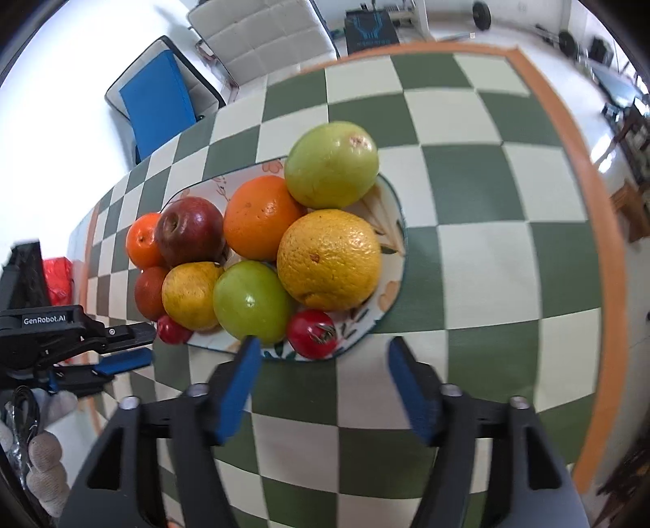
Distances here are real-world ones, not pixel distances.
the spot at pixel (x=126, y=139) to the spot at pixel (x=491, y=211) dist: 126.6 cm
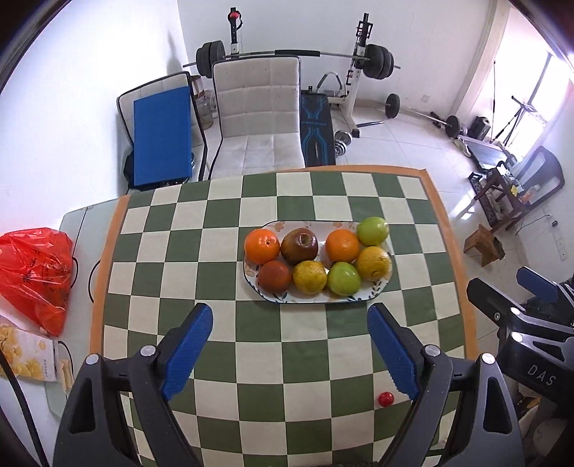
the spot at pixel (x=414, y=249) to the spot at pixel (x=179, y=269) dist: 49.7 cm
